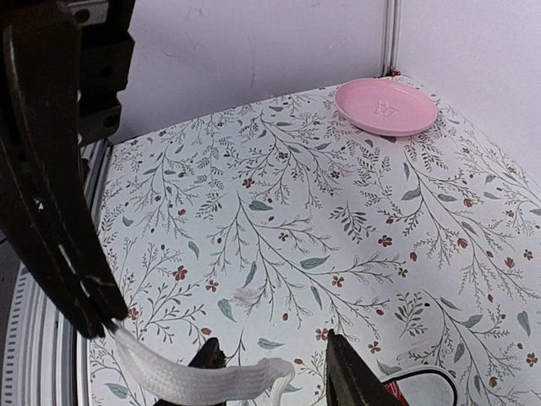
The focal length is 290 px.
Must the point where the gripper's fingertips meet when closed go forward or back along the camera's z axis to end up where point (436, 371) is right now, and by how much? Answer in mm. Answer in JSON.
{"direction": "forward", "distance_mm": 89}

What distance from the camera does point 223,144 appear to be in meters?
0.49

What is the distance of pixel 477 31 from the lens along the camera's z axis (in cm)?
36.6

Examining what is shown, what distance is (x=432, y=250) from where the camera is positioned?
305 mm

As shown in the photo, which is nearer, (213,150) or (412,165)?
(412,165)

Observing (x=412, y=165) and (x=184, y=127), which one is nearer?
(x=412, y=165)

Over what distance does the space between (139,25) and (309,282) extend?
54.7 centimetres

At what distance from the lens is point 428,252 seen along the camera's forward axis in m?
0.30

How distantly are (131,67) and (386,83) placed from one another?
1.756ft

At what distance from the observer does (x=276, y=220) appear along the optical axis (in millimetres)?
365

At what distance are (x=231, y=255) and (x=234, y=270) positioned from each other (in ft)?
0.07

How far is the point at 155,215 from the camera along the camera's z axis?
394 mm

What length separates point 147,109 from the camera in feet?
1.94

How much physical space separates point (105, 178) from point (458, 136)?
65.2 cm

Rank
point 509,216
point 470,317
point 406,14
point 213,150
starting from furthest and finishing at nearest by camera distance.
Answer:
point 406,14
point 213,150
point 509,216
point 470,317

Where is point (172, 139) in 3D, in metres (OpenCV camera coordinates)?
(-0.189, -0.119, 0.523)

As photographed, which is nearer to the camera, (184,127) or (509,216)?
(509,216)

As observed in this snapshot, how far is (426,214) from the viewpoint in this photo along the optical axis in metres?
0.34

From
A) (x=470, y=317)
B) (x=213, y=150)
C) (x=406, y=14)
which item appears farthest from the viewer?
(x=406, y=14)

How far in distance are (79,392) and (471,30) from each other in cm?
80.6

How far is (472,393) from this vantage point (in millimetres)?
189

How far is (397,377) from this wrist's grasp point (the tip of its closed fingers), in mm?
170

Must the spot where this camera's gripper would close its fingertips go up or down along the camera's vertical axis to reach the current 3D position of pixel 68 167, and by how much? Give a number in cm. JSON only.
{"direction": "up", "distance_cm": 6.0}

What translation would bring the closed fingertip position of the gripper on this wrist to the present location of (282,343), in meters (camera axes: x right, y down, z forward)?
(0.010, 0.088, 0.167)

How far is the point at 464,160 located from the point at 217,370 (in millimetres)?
481

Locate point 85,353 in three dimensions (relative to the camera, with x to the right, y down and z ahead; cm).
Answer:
(-22.0, 18.1, 25.9)

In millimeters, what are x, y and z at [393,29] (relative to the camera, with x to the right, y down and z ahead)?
(296, -418, 573)
